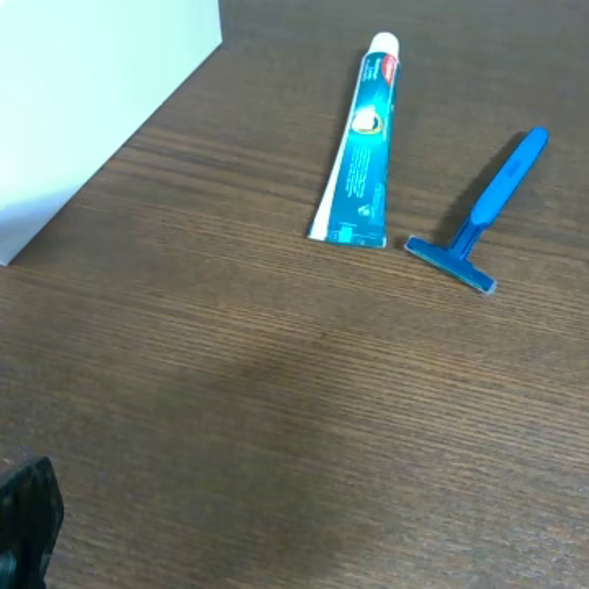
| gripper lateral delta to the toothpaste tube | right by 15 mm |
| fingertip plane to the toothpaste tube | 163 mm |
